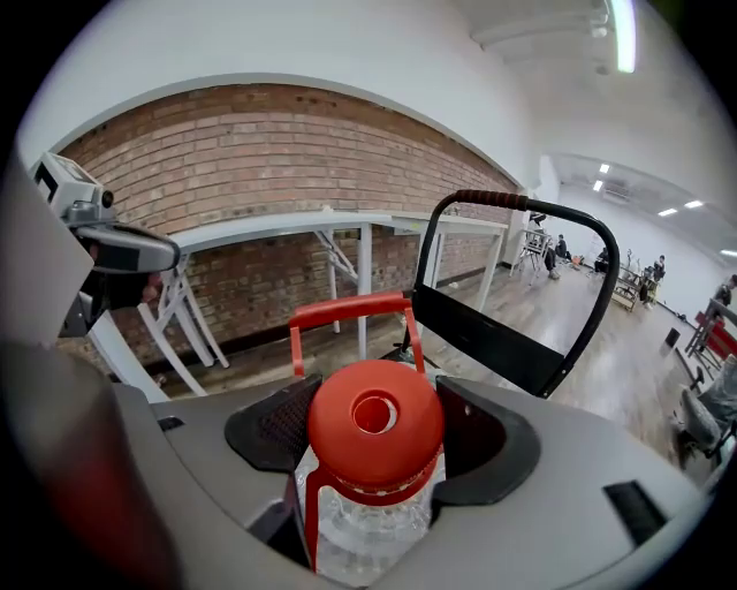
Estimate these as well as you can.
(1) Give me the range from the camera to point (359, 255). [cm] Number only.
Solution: 60.9
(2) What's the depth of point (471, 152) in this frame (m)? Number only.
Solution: 1.306
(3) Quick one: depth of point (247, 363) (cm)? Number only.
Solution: 84.9
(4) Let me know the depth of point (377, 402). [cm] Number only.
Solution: 7.6
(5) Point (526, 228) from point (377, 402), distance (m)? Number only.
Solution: 3.691
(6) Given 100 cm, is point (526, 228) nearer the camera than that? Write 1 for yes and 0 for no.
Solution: 0
